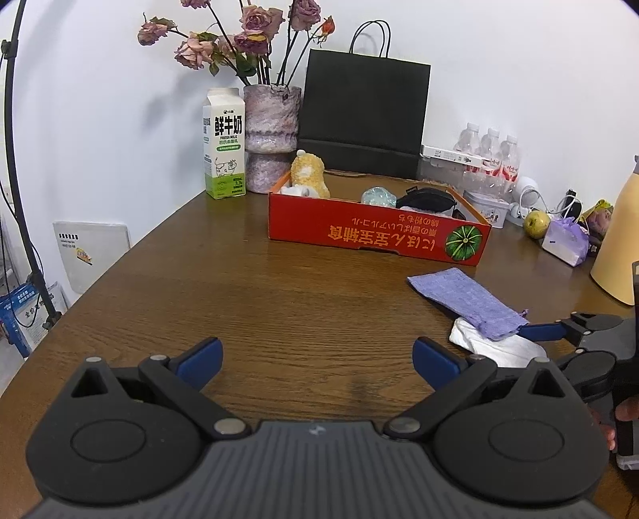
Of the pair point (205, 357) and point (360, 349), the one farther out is point (360, 349).
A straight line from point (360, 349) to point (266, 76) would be 0.531m long.
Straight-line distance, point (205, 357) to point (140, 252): 0.333m.
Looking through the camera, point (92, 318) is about 0.246m away.
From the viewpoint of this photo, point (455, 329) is 0.272m away.
